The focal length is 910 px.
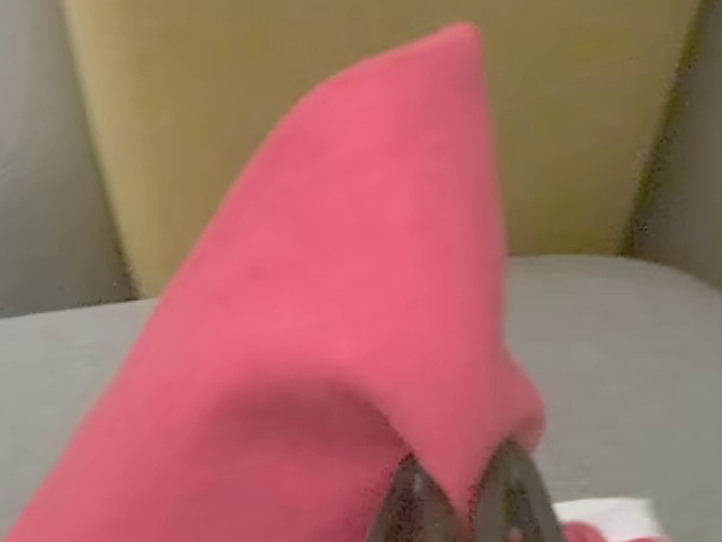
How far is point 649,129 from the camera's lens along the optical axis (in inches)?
19.46

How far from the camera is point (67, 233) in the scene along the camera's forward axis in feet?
1.769

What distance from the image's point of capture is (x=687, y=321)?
403 mm

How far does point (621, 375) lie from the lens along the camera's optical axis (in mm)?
371

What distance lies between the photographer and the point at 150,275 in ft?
1.715

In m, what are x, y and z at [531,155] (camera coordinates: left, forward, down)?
(-0.090, 0.481, -0.060)

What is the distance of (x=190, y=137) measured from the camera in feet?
1.490

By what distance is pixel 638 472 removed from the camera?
32.4 centimetres

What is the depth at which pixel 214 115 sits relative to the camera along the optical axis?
1.452 feet

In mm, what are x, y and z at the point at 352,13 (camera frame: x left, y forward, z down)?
(2, 413, -110)

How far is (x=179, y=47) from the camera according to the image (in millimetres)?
424
